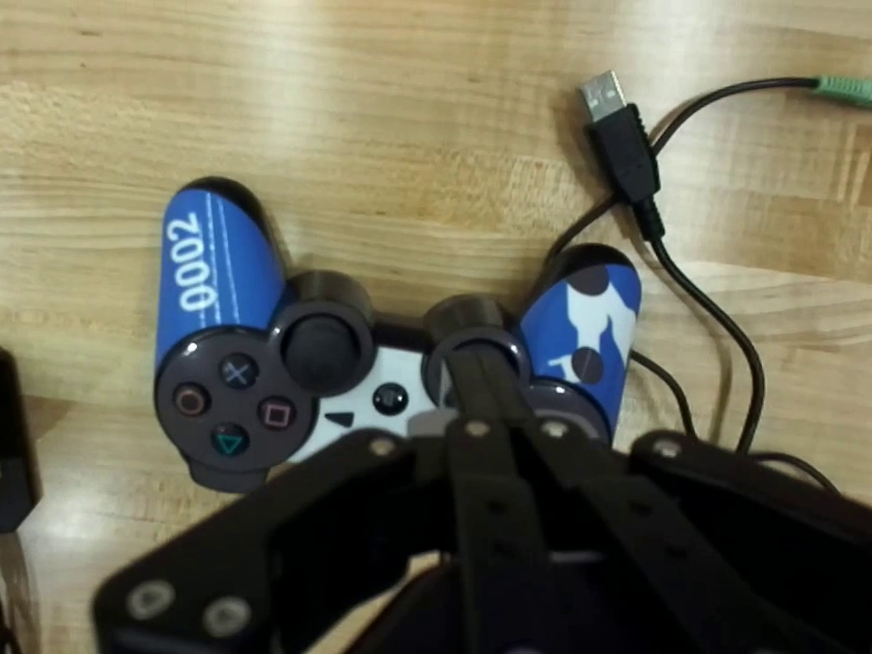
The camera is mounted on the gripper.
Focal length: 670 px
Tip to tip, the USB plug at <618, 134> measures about 0.057 m.
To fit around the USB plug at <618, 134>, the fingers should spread 0.016 m.
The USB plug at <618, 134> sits 0.211 m from the camera.
